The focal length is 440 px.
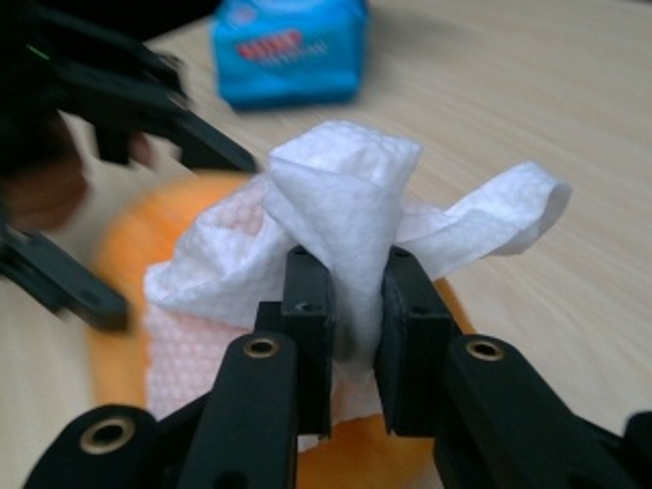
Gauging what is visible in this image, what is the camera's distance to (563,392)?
0.186 m

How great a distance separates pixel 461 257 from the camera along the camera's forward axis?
107mm

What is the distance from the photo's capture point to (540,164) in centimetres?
28.3

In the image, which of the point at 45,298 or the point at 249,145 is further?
the point at 249,145

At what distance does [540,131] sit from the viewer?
30.5 cm

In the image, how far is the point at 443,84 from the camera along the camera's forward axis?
360mm

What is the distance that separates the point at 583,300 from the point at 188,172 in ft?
0.846

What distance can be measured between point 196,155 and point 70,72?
2.19 inches

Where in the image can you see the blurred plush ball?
(125,265)

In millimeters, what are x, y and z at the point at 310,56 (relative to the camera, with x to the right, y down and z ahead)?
(-12, -139, 327)

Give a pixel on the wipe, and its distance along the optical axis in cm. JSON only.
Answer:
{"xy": [341, 214], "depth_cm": 8.5}

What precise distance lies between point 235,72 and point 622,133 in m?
0.271

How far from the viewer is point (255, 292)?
92 mm

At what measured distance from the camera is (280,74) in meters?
0.335

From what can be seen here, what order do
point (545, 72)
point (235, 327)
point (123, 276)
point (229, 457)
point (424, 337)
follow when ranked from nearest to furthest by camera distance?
point (229, 457)
point (424, 337)
point (235, 327)
point (123, 276)
point (545, 72)

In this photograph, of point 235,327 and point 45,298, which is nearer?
point 235,327

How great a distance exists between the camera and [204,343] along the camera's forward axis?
0.307 ft

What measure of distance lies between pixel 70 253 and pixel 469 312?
240 millimetres

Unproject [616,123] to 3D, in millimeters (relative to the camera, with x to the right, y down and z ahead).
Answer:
(192, -80, 301)
